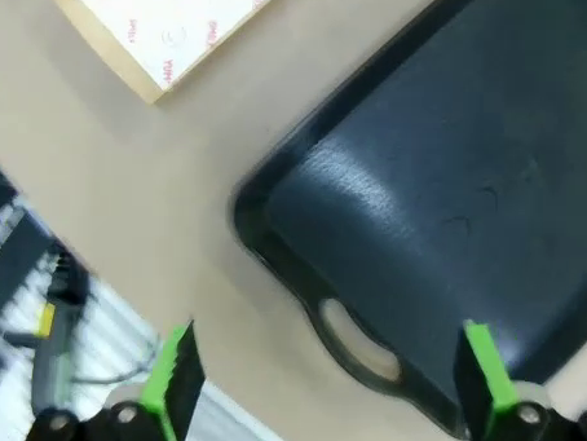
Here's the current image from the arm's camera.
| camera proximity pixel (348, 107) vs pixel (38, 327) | Pixel (348, 107). |
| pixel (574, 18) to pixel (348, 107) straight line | 8.3 inches. |
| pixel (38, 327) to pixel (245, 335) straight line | 11.0 inches. |
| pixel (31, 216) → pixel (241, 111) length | 11.9 inches. |
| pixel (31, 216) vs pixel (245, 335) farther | Pixel (31, 216). |
